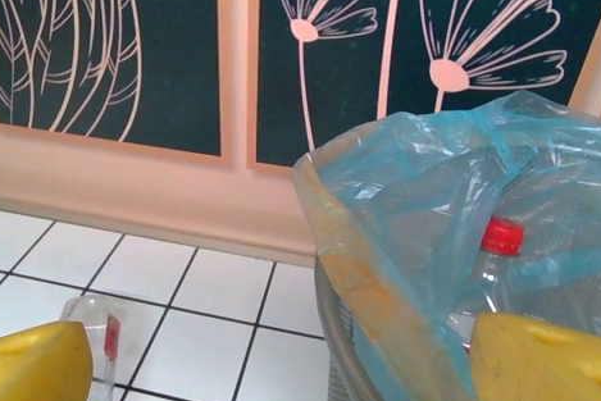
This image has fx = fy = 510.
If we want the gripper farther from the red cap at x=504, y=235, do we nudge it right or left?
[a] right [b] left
b

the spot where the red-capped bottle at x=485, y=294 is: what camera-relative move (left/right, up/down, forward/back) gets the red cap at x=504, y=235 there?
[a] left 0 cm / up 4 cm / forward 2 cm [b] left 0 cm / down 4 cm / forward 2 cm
b

